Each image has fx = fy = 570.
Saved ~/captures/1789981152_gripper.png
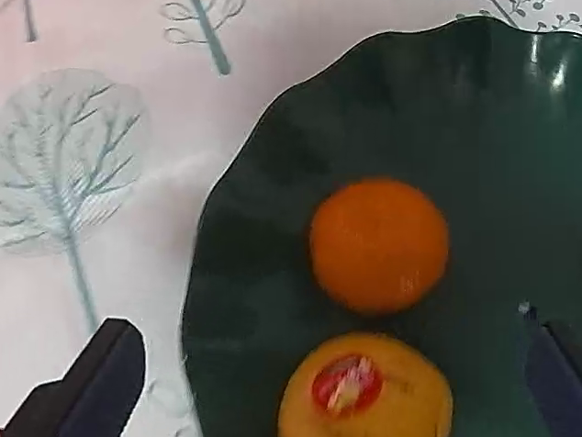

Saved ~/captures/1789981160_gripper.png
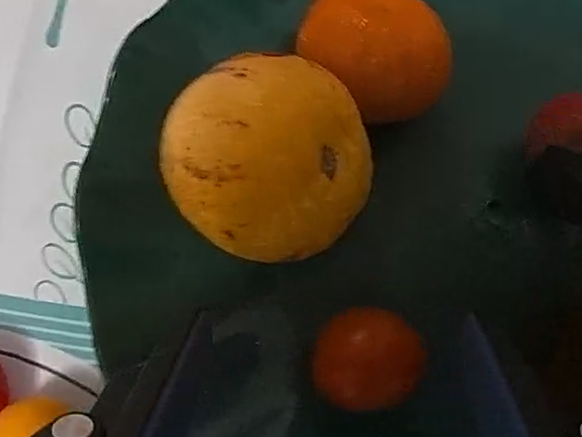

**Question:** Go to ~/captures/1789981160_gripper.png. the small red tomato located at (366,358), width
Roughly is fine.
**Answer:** About 30 mm across.

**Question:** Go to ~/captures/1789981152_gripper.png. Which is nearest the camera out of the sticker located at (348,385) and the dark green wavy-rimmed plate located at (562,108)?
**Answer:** The sticker is in front.

